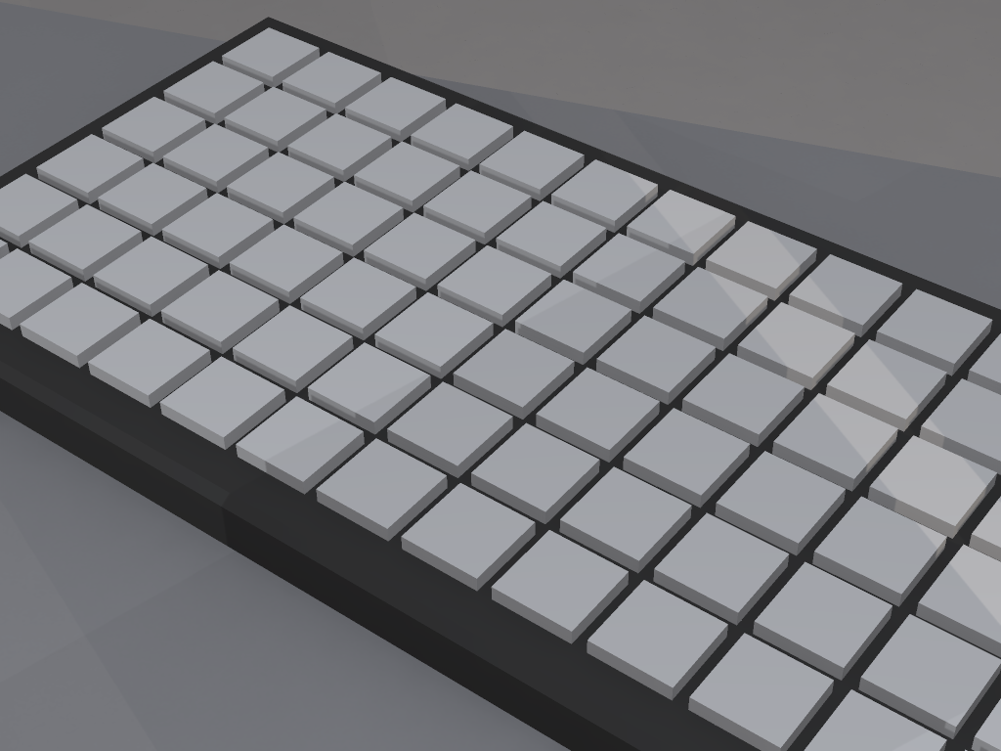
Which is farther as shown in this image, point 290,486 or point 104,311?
point 104,311

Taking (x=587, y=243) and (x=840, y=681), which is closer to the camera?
(x=840, y=681)

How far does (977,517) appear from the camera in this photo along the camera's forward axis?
305 mm

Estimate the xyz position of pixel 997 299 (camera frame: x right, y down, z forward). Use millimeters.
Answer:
(103, -16, 372)

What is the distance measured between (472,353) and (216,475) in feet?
0.182

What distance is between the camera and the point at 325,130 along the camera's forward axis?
393 millimetres

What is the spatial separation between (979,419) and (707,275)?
2.44 inches

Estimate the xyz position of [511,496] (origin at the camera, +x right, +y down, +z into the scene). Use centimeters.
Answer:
(0.2, 2.1, 30.7)

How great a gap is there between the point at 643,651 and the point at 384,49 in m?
1.942

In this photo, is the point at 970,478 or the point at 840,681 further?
the point at 970,478

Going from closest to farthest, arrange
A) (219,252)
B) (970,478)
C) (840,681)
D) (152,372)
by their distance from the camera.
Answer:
(840,681)
(970,478)
(152,372)
(219,252)

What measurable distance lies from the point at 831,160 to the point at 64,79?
18.8 centimetres

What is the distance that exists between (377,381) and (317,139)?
0.083 m

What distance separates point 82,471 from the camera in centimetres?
33.7

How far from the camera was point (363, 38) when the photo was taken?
7.169 feet

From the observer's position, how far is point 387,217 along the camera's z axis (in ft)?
1.208

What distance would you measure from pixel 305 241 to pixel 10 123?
0.351 feet

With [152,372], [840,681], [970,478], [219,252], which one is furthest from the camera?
[219,252]

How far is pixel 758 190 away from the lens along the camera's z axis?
0.403 metres

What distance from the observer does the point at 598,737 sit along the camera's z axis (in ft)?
0.908

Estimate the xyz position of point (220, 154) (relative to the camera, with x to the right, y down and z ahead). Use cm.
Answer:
(-6.0, -4.8, 38.7)

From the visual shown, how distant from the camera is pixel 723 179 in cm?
40.7

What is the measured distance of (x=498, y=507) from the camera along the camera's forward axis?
30.4cm
